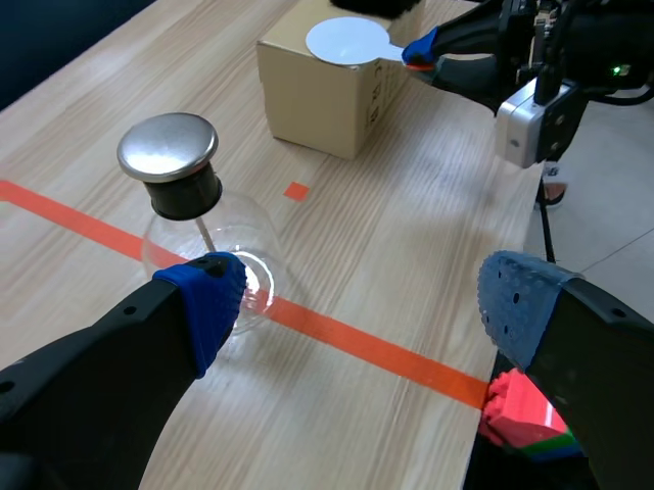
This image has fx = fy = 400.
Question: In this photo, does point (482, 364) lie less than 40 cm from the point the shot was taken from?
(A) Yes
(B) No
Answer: A

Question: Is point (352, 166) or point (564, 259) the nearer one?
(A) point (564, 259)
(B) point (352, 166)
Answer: B

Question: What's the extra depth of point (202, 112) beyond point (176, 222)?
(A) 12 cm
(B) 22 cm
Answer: B

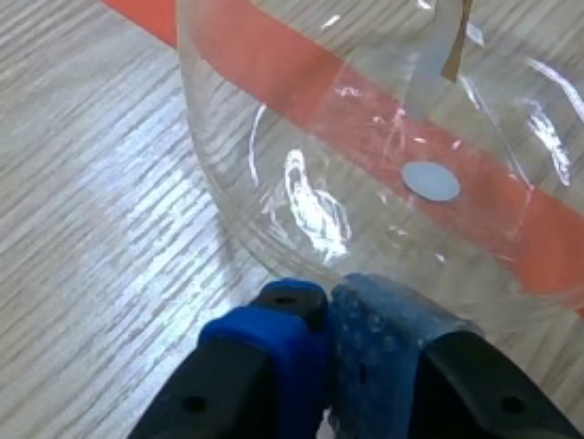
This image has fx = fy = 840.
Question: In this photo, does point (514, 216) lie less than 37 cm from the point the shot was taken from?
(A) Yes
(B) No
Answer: A

